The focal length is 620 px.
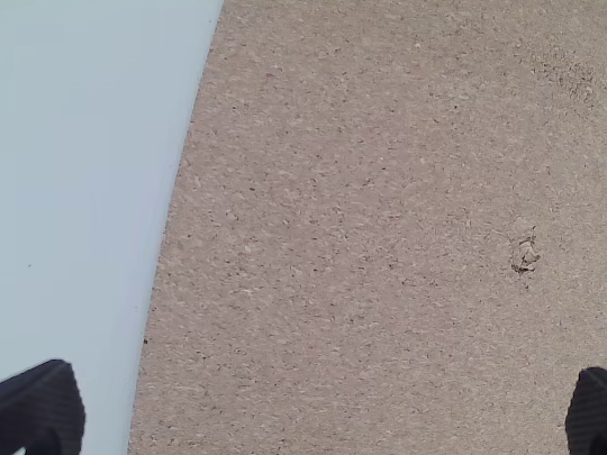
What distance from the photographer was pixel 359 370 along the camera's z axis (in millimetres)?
200

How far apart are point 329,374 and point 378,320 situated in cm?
2.4

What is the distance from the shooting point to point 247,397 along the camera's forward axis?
19.5 cm

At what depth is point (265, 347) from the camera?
195 millimetres

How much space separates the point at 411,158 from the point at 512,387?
0.090 meters

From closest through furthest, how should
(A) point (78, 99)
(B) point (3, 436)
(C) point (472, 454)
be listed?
(B) point (3, 436), (A) point (78, 99), (C) point (472, 454)

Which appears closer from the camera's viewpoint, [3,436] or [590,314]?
[3,436]

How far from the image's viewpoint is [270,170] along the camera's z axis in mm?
193

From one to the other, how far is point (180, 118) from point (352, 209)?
0.202 feet

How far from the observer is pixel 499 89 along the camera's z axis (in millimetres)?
202

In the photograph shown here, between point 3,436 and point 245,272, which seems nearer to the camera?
point 3,436

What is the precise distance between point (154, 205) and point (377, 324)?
0.081 metres

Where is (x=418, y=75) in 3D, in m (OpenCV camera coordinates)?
(0.038, -0.051, 0.198)

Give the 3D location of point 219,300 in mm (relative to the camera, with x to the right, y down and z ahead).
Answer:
(-26, 23, 192)

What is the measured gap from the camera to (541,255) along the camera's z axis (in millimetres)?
208

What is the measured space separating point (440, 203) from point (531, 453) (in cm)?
10.5

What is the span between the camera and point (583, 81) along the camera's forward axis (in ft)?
0.679

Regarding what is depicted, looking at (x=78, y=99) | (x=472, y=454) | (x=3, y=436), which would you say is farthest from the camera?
(x=472, y=454)

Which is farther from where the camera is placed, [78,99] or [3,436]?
[78,99]

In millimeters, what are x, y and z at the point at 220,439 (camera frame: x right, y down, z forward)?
(-28, 70, 194)

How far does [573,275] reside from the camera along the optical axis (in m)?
0.211

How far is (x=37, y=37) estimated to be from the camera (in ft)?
0.586

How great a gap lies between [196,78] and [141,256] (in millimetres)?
58
